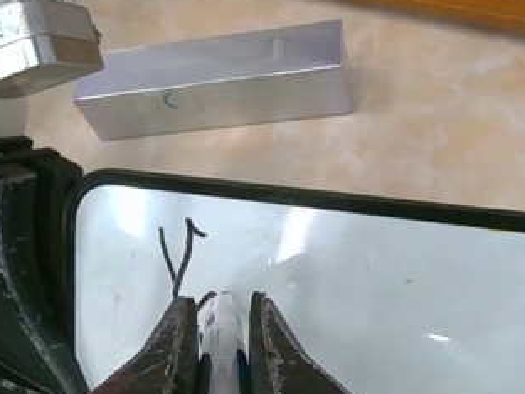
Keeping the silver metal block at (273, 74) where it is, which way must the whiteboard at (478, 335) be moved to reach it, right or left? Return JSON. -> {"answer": "left"}
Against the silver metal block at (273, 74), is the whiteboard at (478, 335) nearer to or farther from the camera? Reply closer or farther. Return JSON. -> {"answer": "closer"}
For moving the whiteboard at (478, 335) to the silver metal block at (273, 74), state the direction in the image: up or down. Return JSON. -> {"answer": "up"}
